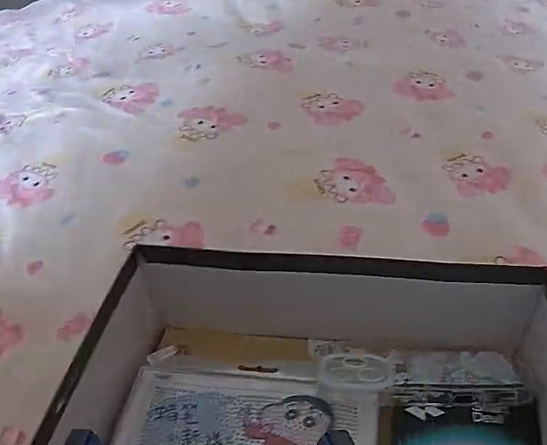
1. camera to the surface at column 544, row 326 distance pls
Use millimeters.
322 mm.
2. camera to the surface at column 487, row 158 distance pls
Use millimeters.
592 mm.
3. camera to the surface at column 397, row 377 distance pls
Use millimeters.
324 mm.
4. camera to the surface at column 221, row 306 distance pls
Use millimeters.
385 mm.
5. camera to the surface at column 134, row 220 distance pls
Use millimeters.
518 mm.
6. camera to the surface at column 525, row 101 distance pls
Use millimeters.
699 mm.
